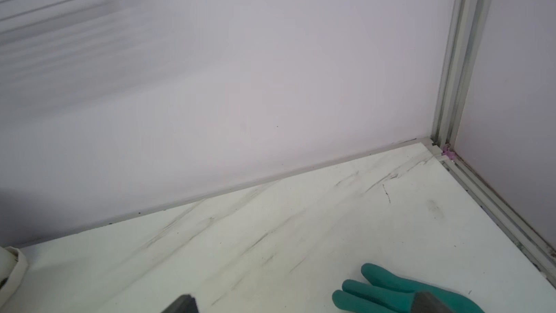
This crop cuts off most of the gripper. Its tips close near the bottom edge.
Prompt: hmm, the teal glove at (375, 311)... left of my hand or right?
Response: right

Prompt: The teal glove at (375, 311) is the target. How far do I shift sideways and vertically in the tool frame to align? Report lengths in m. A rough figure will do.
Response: right by 0.07 meters; down by 0.13 meters

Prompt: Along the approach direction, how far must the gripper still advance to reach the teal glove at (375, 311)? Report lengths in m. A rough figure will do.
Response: about 0.09 meters

